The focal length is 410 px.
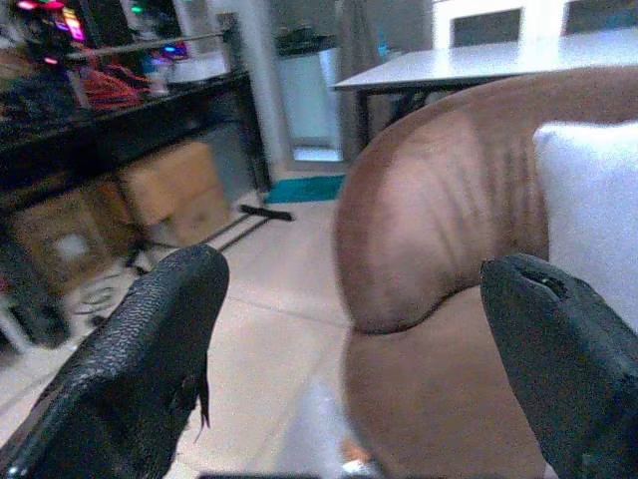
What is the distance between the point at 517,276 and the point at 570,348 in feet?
0.074

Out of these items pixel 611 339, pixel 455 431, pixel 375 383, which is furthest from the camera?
pixel 375 383

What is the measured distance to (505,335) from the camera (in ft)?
0.298

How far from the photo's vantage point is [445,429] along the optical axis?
1.836ft

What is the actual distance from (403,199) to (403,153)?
3.75 inches

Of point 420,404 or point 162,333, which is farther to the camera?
point 420,404

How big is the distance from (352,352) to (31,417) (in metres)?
0.723

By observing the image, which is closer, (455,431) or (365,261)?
(455,431)

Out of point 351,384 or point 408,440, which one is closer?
point 408,440

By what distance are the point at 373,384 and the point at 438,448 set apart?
5.79 inches

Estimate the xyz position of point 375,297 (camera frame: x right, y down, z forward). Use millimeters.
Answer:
(87, 100, 709)

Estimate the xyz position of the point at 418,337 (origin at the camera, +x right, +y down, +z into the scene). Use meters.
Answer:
(0.165, 0.173, 0.727)

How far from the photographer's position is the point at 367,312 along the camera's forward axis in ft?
2.395

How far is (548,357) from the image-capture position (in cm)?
7.3

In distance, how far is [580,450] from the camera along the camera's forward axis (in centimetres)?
6.7

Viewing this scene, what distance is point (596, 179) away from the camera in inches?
12.51

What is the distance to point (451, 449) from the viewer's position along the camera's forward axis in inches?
21.21

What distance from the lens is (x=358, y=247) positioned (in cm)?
69.5

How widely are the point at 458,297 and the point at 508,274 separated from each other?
0.765 m

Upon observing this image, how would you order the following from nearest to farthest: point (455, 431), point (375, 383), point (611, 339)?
1. point (611, 339)
2. point (455, 431)
3. point (375, 383)

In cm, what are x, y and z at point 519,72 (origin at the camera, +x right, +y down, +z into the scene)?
(44.2, -38.2, 92.2)

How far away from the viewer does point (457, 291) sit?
32.86 inches
